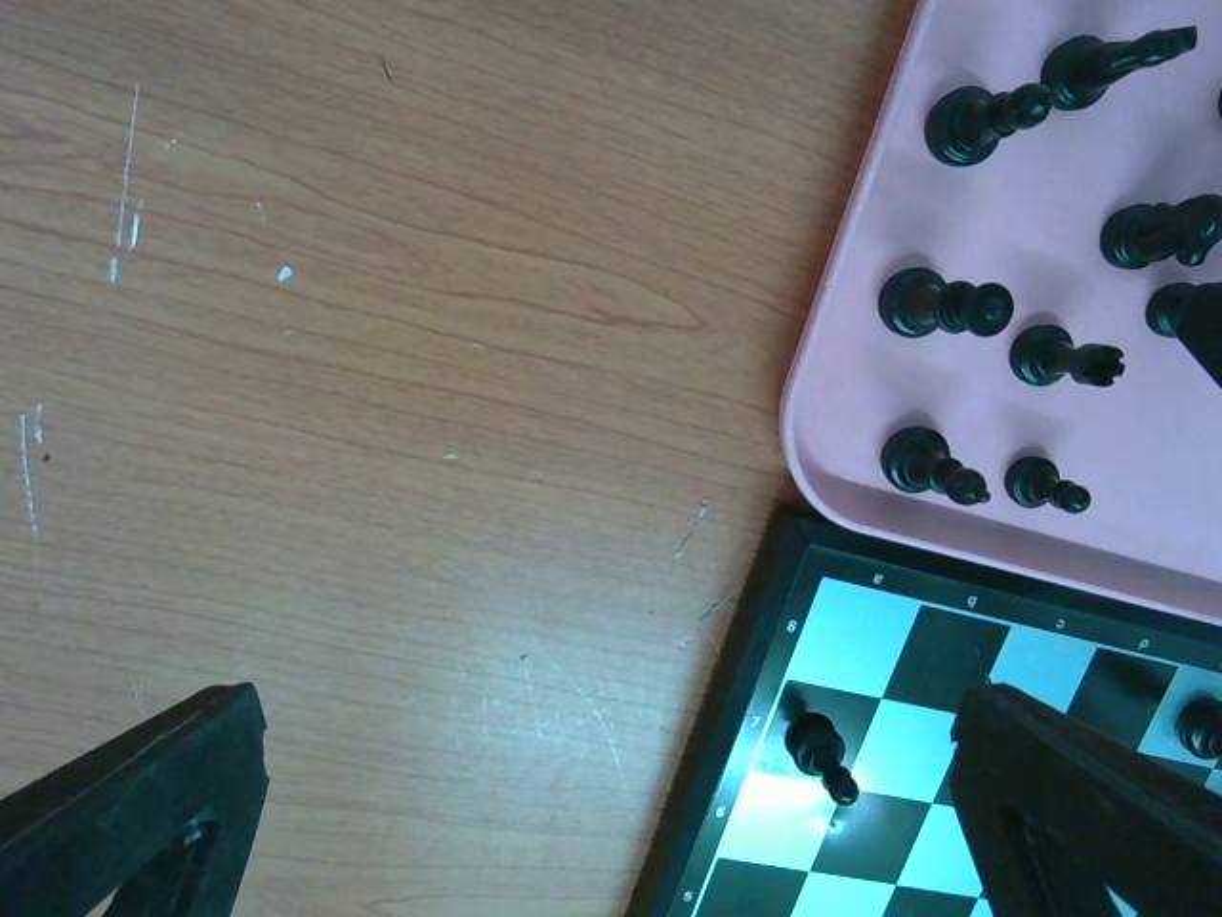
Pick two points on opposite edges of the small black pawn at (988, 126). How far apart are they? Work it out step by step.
Physical size ≈ 1.6 cm
Edge pixels: (988, 89), (989, 154)
Size in the image = √((989 - 988)² + (154 - 89)²) = 65 px
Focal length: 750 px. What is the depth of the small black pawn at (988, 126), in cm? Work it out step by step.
Distance = focal length · physical size / size in the image = 750 · 1.6 / 65 = 18.5 cm
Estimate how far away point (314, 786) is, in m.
0.223
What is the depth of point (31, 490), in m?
0.191
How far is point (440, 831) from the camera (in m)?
0.233
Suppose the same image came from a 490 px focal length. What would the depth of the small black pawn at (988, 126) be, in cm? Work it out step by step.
Distance = focal length · physical size / size in the image = 490 · 1.6 / 65 = 12.1 cm
